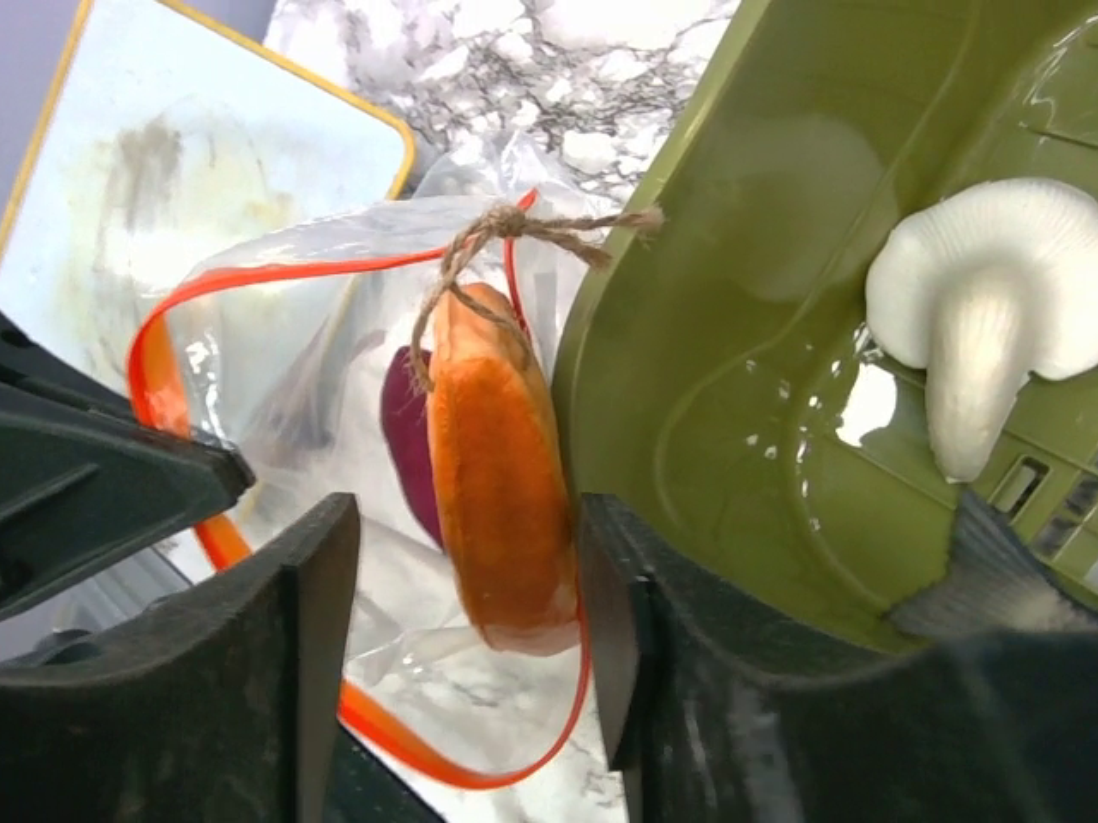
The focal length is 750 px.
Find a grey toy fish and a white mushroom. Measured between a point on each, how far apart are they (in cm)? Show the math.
Grey toy fish: at (997, 592), depth ≈ 24.1 cm
White mushroom: at (1016, 287), depth ≈ 22.4 cm
Offset across the image ≈ 9.7 cm
Depth offset = 24.1 − 22.4 = 1.7 cm
Total distance = √(offset across the image² + depth offset²) = √(9.7² + 1.7²) = 9.8 cm
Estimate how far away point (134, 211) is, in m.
0.456
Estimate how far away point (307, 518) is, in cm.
12.7
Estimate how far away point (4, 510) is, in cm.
18.4
